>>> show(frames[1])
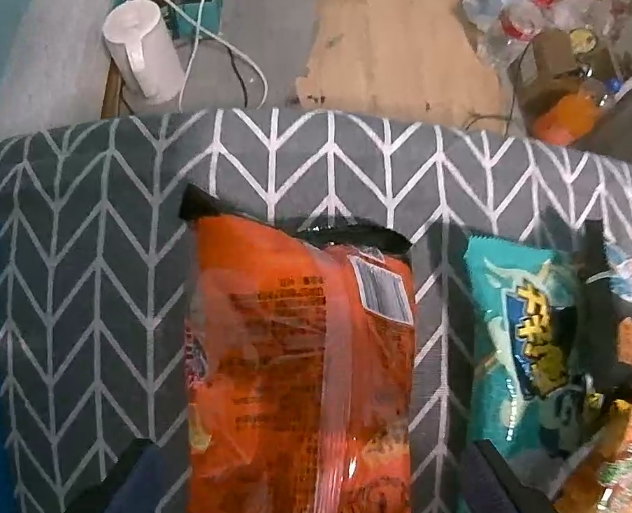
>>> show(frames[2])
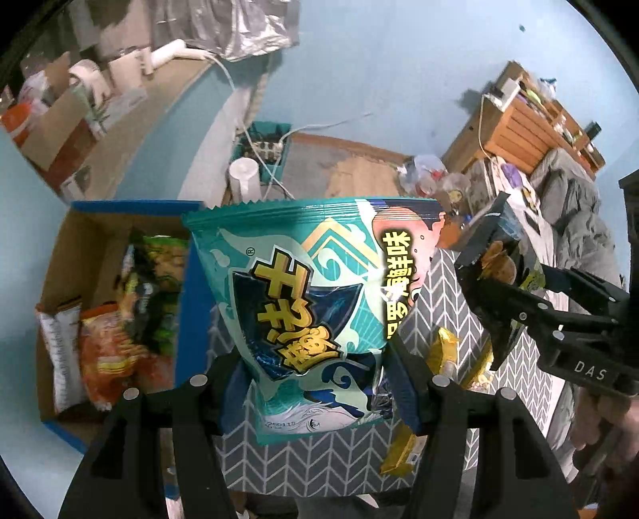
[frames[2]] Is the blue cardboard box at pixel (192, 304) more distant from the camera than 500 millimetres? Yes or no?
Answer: No
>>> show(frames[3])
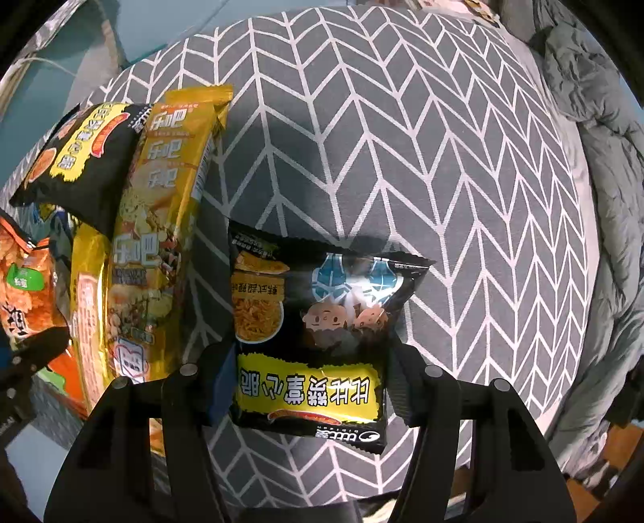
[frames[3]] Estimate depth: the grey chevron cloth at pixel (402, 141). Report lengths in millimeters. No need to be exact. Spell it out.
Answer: One hundred fifteen millimetres
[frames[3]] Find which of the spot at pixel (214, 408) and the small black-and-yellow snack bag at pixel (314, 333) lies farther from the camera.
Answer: The small black-and-yellow snack bag at pixel (314, 333)
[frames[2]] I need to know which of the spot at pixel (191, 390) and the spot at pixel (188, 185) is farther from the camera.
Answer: The spot at pixel (188, 185)
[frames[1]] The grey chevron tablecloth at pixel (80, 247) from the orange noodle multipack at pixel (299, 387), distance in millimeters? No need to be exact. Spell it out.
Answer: One hundred thirty-five millimetres
